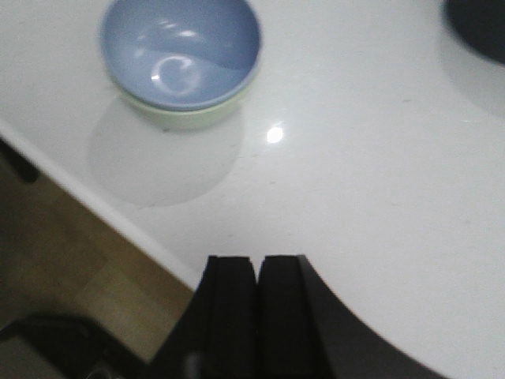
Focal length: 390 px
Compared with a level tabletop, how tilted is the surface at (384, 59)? Roughly 0 degrees
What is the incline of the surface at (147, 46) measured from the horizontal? Roughly 62 degrees
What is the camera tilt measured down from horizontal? Roughly 65 degrees
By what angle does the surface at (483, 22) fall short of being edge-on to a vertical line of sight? Roughly 5 degrees
